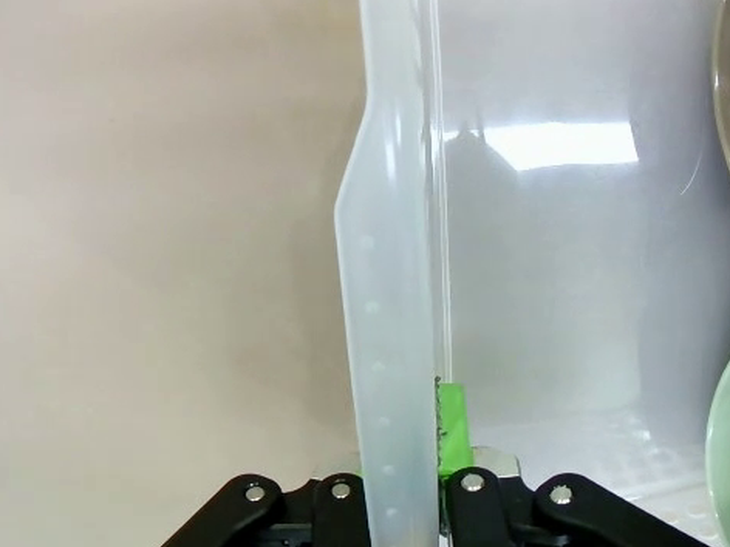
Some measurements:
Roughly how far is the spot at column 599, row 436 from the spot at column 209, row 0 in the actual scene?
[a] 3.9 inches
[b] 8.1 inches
[b]
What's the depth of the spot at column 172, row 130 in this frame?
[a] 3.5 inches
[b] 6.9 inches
[b]
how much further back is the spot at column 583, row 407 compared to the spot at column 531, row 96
1.2 inches
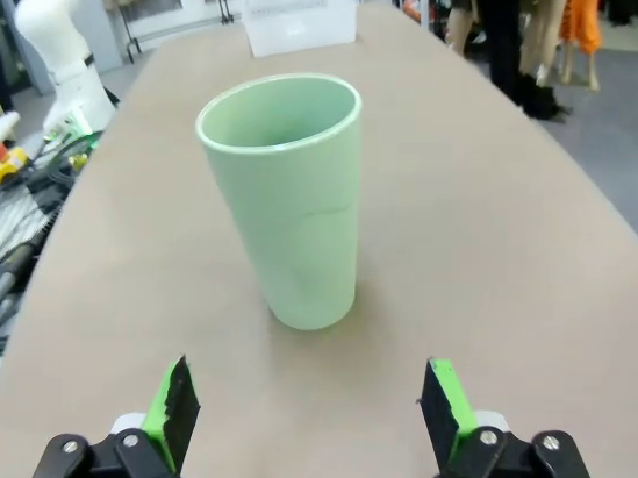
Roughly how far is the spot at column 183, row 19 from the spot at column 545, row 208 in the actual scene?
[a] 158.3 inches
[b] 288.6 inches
[a]
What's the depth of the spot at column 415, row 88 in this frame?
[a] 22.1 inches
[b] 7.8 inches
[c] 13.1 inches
[a]
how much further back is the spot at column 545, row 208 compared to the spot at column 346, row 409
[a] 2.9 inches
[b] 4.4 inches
[b]
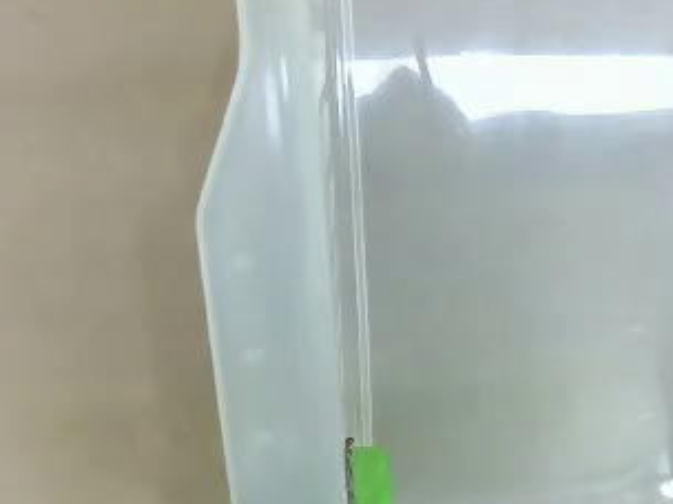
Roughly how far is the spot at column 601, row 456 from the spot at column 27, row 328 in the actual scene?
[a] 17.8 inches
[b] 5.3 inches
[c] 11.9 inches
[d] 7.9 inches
[b]
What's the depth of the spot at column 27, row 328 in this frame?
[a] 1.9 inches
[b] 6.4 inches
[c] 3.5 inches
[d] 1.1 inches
[b]
